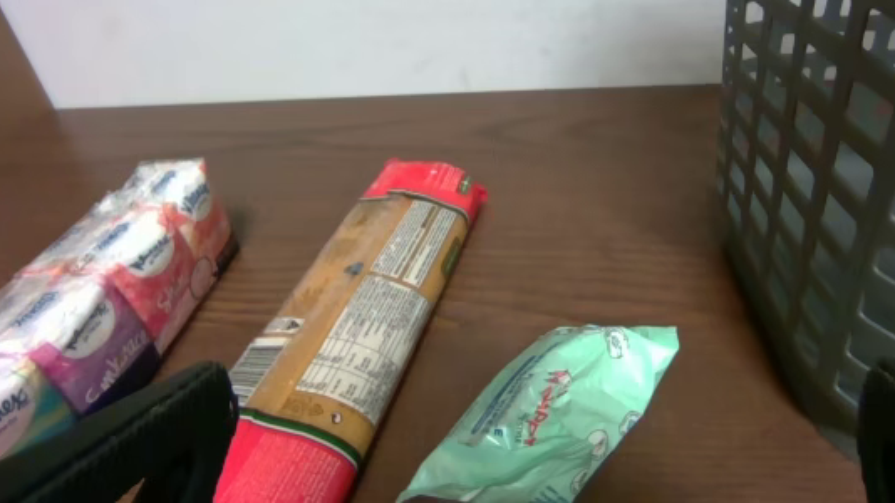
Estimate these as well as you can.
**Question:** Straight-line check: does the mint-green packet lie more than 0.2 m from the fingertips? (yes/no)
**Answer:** no

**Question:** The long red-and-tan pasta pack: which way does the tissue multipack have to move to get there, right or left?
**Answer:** right

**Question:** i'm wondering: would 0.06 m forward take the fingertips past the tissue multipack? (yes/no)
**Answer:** no

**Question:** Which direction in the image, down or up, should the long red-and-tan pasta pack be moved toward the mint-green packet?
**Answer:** down

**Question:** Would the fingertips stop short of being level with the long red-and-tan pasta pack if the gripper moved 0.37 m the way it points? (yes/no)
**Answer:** no

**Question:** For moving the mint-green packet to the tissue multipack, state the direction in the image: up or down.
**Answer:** up

